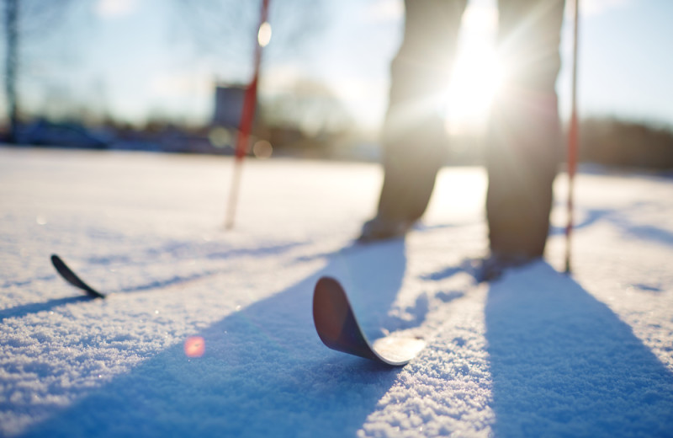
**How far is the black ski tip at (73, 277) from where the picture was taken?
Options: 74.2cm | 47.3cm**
74.2cm

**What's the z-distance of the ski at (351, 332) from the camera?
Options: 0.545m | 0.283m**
0.545m

